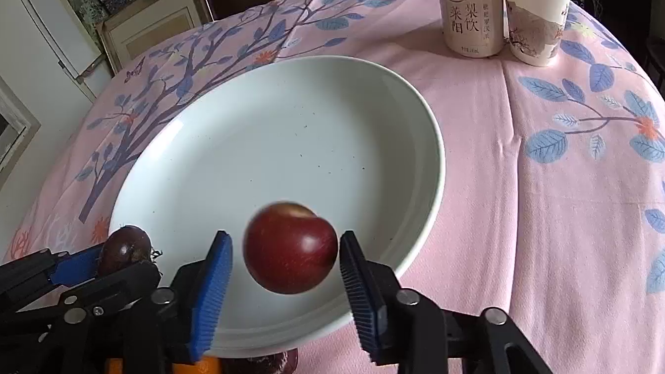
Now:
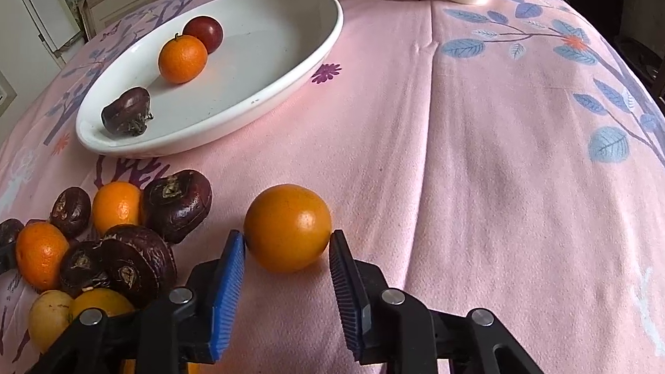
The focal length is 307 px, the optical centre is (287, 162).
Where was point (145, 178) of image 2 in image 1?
hidden
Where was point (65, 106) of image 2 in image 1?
[96, 173]
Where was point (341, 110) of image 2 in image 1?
[428, 244]
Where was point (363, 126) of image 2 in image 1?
[452, 267]
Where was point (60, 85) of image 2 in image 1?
[87, 139]
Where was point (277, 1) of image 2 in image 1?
[332, 65]
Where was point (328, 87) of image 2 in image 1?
hidden
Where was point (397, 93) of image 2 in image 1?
[485, 219]
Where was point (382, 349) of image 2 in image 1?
on the gripper
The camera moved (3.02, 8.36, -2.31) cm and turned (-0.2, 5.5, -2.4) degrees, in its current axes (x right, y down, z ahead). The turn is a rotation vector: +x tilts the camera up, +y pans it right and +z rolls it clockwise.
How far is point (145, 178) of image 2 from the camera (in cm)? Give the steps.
In image 1: hidden, so can't triangulate
Depth by eye ≈ 20.2 cm
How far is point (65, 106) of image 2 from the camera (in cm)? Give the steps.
In image 1: (96, 173)
Lens distortion: too large to triangulate
Depth by eye ≈ 35.7 cm
